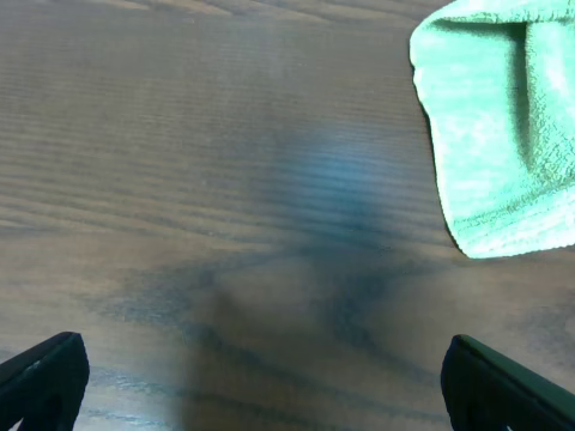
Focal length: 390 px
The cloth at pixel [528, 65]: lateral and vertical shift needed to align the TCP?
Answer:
Right 18.2 cm / up 4.9 cm
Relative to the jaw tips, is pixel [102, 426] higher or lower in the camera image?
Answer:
Lower
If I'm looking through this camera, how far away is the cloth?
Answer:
Approx. 26.2 cm
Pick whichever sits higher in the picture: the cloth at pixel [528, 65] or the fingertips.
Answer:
The cloth at pixel [528, 65]
